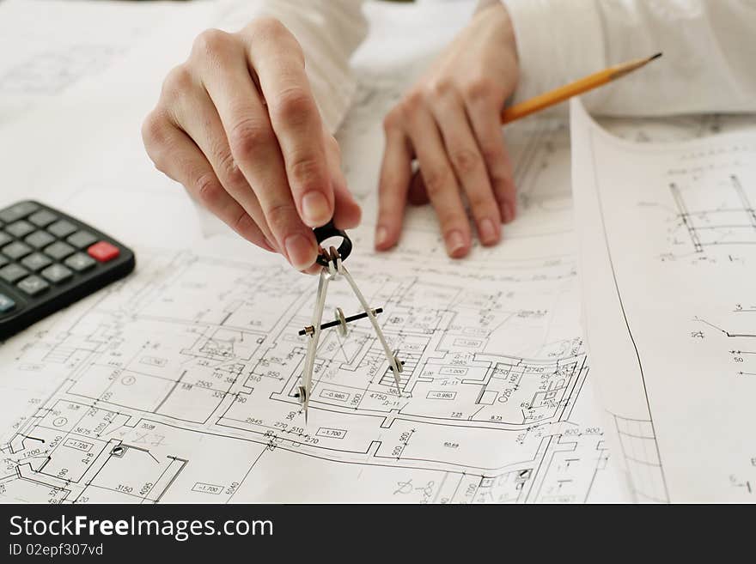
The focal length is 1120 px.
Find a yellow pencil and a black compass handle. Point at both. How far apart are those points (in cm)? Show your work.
Yellow pencil: at (572, 89), depth ≈ 64.4 cm
Black compass handle: at (330, 233), depth ≈ 49.7 cm
Offset across the image ≈ 16.0 cm
Depth offset = 64.4 - 49.7 = 14.7 cm
Distance = √(offset across the image² + depth offset²) = √(16.0² + 14.7²) = 21.7 cm
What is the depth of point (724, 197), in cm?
59.9
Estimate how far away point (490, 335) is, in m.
0.541
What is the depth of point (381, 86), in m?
0.797
